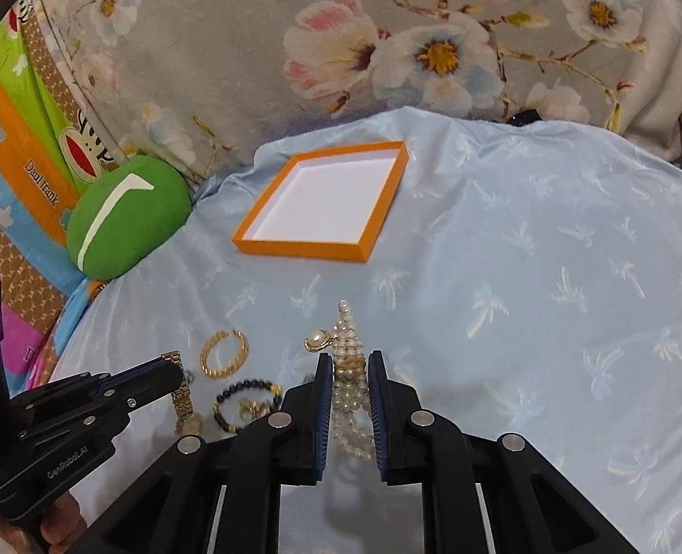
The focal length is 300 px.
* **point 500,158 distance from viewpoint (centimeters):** 35.0
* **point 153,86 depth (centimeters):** 42.8
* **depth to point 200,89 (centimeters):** 44.7
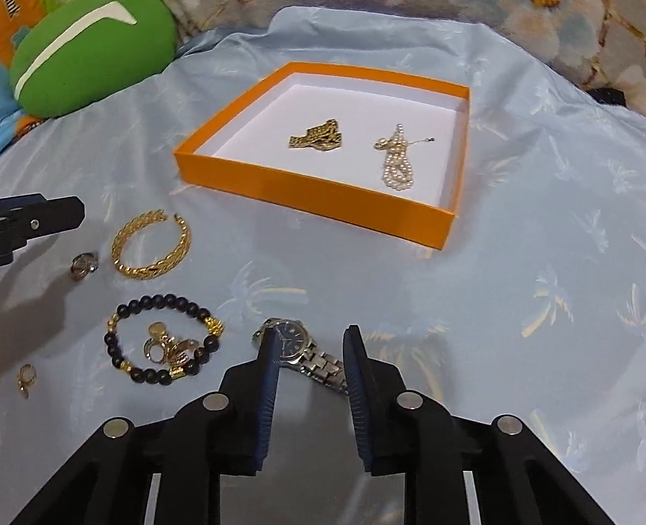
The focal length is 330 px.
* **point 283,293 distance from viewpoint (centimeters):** 18.0
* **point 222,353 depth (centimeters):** 15.8
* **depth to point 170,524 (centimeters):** 4.0
